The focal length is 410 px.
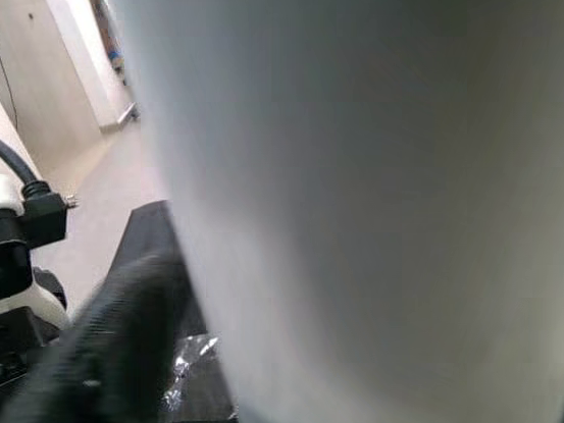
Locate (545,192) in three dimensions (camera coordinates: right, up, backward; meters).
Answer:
(0.033, 0.002, -0.052)

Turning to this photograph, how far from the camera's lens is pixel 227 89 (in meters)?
0.05

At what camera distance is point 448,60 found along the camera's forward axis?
0.142 feet

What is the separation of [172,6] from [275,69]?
13 millimetres

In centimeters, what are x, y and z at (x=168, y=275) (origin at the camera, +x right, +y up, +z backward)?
(-2.1, -1.2, -7.7)

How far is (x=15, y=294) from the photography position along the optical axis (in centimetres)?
15.5

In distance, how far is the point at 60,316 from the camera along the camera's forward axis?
183 millimetres

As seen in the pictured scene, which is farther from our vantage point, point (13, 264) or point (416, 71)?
point (13, 264)

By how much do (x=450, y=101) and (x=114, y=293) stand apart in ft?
0.19

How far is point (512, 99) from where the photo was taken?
0.150 feet

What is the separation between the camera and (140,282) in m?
0.07

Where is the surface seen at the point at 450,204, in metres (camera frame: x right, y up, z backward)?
(0.020, 0.001, -0.050)

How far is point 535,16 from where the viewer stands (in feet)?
0.14

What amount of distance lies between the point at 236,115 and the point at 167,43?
0.45 inches

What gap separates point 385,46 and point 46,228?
0.16 metres

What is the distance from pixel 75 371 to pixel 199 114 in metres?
0.04

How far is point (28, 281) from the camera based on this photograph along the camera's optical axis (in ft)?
0.52

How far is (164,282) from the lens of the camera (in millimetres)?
75

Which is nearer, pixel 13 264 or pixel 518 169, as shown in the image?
pixel 518 169

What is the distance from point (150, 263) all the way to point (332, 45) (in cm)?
5.5

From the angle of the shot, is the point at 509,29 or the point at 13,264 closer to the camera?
the point at 509,29
